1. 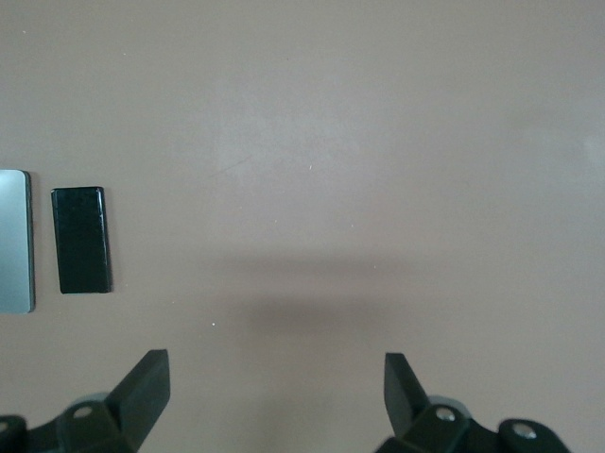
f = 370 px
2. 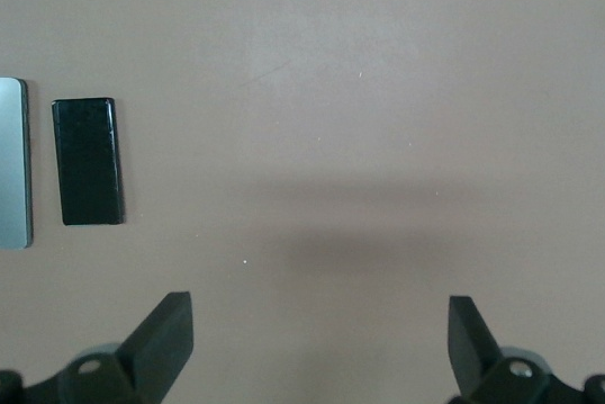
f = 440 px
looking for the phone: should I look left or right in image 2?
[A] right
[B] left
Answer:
B
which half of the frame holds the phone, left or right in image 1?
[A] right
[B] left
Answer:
B
